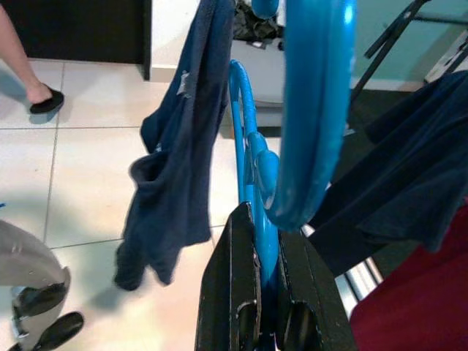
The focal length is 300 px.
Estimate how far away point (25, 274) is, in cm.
47.1
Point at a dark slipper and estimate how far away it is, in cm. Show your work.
Pixel: (53, 104)
Endpoints: (39, 113), (58, 91)
Apparent size = √((58 - 39)² + (113 - 91)²) = 29 px
True size ≈ 10.9 cm
Depth = focal length · true size / apparent size = 300 · 10.9 / 29 = 112.8 cm
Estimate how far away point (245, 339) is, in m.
0.064
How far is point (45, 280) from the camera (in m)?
0.517
